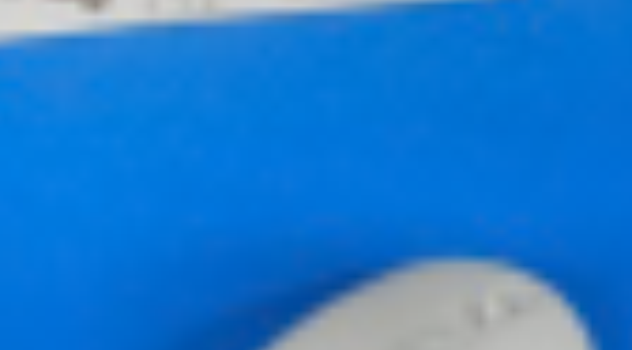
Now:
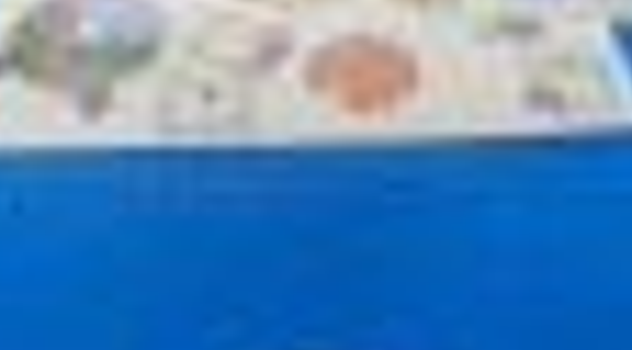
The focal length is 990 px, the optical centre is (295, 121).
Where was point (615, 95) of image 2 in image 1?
out of view
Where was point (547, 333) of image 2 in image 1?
[444, 122]
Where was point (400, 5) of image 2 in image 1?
out of view
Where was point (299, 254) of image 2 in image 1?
[255, 84]
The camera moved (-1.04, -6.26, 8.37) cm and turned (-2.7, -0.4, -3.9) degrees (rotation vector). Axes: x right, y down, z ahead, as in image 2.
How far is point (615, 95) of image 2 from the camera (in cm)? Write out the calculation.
Match in image 1: out of view, so can't triangulate
Depth ≈ 28.8 cm
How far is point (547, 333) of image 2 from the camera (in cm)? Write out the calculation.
Match in image 1: (444, 122)
Lens distortion: too large to triangulate
Depth ≈ 23.1 cm
